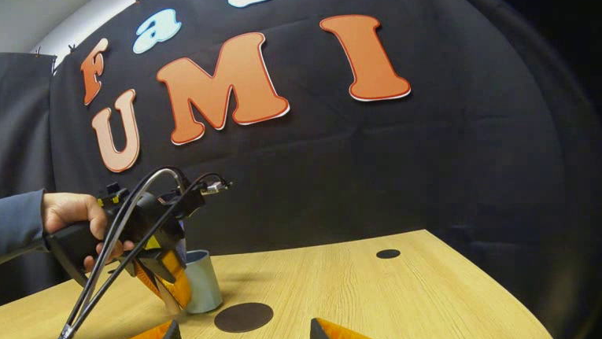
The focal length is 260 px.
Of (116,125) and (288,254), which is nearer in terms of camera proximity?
(288,254)

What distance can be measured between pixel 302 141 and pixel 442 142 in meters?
0.356

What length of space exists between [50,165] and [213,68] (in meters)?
0.890

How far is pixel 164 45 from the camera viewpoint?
2.197 ft

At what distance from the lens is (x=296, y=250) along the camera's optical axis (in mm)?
646

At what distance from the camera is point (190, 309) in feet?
1.072

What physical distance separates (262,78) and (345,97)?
21.5 centimetres

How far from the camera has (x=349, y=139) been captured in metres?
0.604

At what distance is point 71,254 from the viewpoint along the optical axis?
6.82 inches

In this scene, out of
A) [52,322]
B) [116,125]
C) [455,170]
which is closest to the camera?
[52,322]

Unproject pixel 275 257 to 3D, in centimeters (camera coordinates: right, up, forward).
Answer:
(-5.9, -25.3, 60.7)

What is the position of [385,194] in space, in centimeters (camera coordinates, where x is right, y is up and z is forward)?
(21.3, -6.1, 60.5)

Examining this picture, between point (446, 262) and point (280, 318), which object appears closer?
point (280, 318)

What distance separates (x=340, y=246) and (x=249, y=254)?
10.40 inches

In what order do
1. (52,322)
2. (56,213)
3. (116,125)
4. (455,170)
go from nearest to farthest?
(56,213), (52,322), (455,170), (116,125)

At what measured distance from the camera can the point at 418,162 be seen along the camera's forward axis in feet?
1.897

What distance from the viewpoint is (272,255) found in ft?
2.078

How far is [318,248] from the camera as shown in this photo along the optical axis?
0.633 metres

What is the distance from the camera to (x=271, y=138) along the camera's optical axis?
2.089 feet

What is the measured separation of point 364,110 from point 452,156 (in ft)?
0.833

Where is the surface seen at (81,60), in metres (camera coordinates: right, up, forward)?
(-0.962, 0.692, 0.769)

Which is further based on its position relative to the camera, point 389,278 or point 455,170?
point 455,170

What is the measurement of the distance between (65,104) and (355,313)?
139.5 cm
